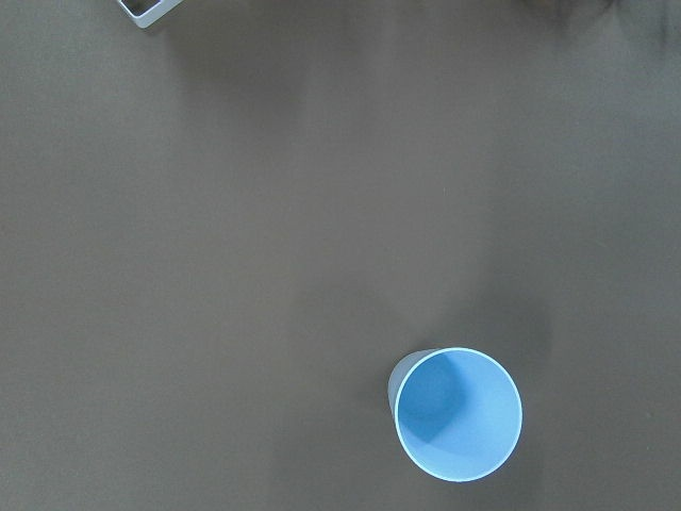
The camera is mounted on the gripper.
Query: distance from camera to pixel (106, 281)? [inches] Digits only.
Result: 14.2
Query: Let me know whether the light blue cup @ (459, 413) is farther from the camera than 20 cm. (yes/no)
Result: yes
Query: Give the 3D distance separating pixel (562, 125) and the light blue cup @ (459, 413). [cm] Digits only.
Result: 24.2
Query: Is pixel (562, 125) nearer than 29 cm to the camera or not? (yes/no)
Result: no
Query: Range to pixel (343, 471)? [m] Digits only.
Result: 0.363
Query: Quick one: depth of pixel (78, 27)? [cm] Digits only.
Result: 37.6
